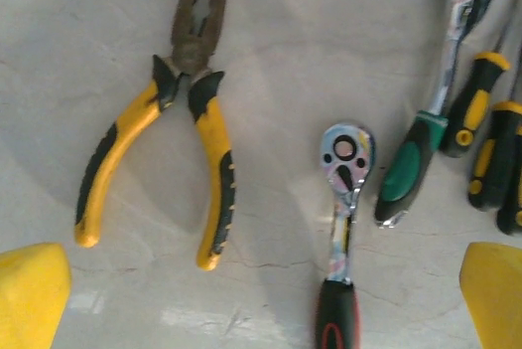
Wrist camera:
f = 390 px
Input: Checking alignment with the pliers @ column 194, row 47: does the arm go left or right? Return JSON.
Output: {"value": "left"}
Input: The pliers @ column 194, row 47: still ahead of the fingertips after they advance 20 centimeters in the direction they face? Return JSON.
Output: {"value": false}
